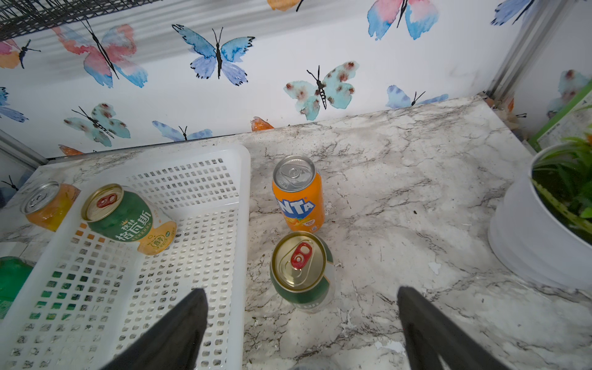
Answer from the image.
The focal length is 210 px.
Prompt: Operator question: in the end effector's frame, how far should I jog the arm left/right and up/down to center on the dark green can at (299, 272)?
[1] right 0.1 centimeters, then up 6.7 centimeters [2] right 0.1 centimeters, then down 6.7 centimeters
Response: 2

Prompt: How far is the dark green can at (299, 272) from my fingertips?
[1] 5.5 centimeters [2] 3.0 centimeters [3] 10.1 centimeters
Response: 3

